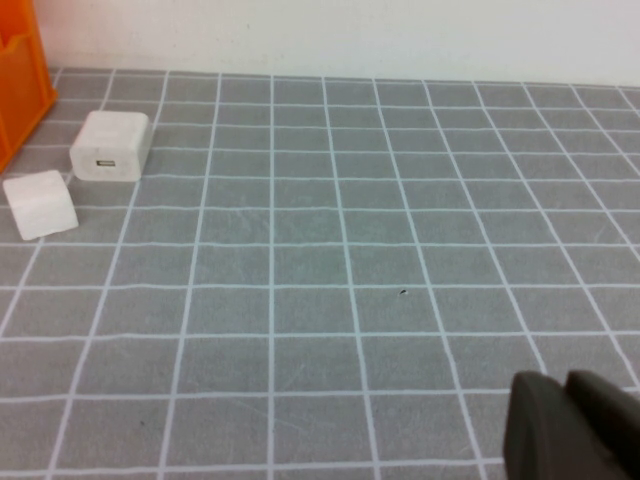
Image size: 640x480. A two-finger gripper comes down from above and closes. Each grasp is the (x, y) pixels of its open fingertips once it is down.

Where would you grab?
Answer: [[62, 173], [159, 132]]

